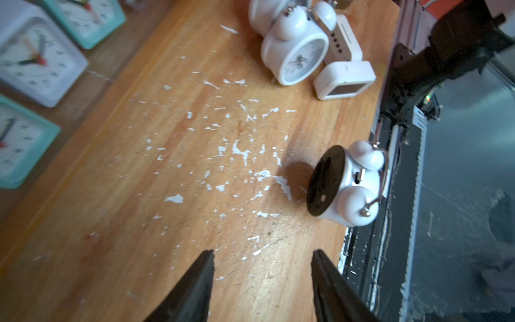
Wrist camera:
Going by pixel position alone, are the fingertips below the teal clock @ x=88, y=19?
yes

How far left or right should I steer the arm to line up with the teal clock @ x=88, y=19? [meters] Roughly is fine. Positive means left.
0.18

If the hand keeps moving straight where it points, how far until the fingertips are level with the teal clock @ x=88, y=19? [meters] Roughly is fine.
0.16

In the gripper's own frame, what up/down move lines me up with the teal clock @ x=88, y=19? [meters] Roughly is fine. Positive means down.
-0.12

